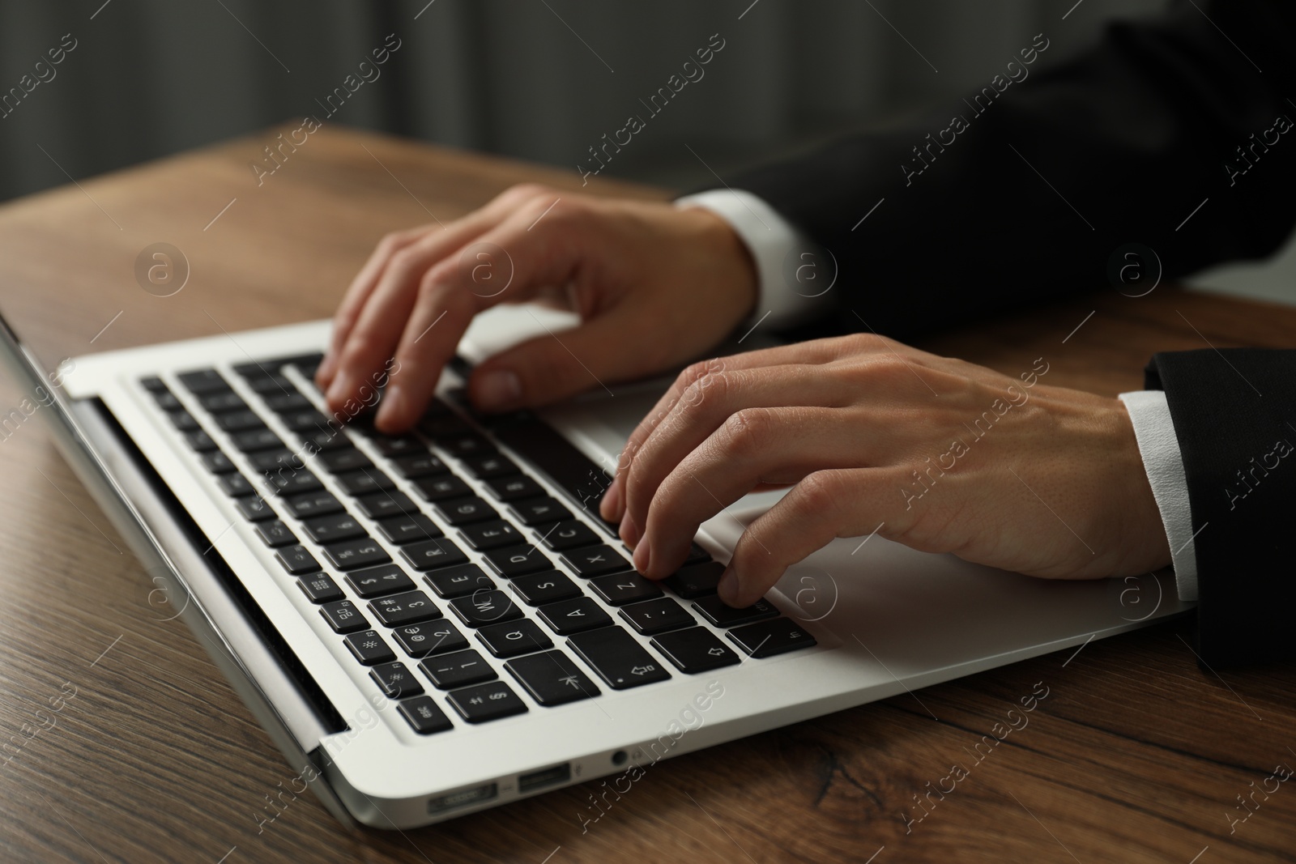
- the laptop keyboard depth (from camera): 49 cm
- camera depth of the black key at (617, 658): 44 cm
